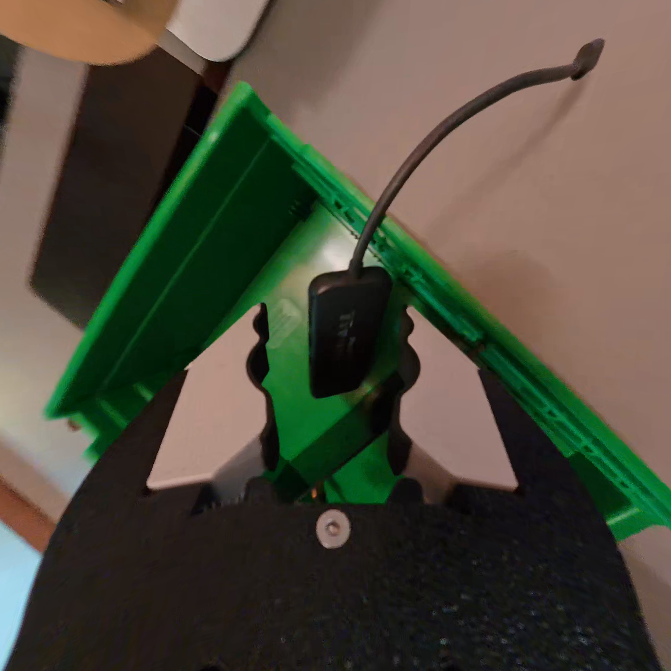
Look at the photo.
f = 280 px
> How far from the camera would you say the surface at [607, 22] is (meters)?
Depth: 0.153 m.
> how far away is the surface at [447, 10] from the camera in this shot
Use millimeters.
I'd estimate 168 mm.
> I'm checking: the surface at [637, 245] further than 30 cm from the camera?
Nope
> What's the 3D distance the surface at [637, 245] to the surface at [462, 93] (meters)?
~0.142 m
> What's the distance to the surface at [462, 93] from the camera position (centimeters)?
It's 17.5 cm away.
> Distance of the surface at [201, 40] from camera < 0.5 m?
Yep
